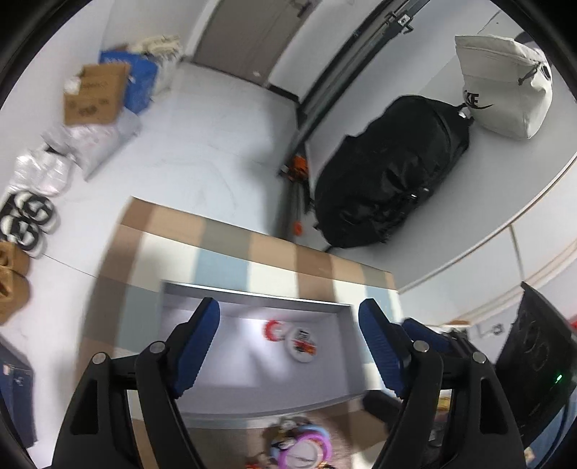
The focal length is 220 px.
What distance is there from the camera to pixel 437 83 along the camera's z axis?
17.17 inches

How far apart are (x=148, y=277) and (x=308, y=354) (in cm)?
18.6

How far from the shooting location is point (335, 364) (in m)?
0.210

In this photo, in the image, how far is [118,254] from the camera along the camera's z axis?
0.580 ft

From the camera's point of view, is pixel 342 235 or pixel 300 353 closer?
pixel 300 353

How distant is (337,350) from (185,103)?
1.498 meters

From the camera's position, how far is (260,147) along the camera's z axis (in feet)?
3.881

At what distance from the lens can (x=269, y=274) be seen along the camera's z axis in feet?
0.869

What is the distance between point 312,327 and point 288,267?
8.3cm

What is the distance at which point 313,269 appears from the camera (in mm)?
304

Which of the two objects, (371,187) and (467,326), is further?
(467,326)

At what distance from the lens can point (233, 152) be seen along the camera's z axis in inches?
40.86

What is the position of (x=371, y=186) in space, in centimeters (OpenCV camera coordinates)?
(17.8, -12.7, 43.6)

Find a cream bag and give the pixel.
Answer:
(505, 97)

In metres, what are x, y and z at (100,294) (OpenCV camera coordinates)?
(-0.174, 0.045, 0.149)

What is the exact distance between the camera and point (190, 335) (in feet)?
0.249

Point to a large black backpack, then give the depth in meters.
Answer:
(393, 173), 0.393 meters

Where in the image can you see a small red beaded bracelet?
[273,330]

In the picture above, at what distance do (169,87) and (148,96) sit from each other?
0.331 meters

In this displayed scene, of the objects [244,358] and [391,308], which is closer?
[244,358]
